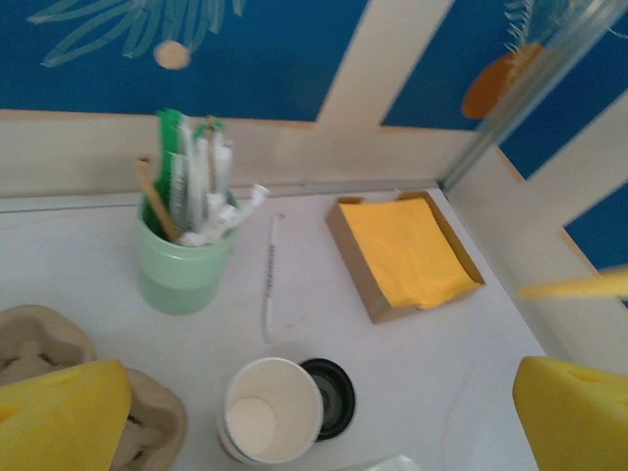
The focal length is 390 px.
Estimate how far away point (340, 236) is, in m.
0.639
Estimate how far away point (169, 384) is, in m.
0.442
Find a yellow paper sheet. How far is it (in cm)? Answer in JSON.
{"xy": [417, 270], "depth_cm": 63.4}
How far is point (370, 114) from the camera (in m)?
0.647
